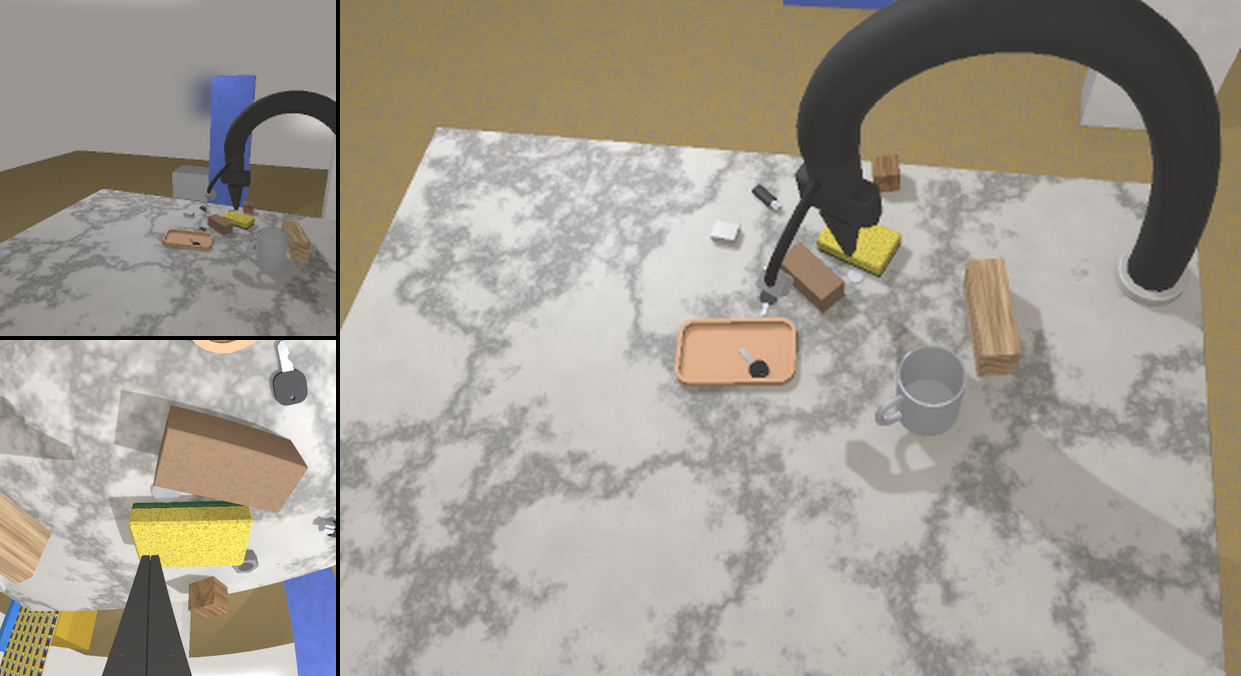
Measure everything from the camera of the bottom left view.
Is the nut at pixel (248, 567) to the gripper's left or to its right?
Right.
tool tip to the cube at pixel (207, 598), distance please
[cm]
17.2 cm.
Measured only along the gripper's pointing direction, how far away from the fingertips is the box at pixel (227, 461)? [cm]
3.7 cm.
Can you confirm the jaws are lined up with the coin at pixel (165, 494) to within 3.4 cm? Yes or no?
Yes.
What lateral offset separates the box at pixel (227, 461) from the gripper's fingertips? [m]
0.044 m to the right.
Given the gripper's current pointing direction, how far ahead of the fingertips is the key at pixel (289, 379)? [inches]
2.6 in.
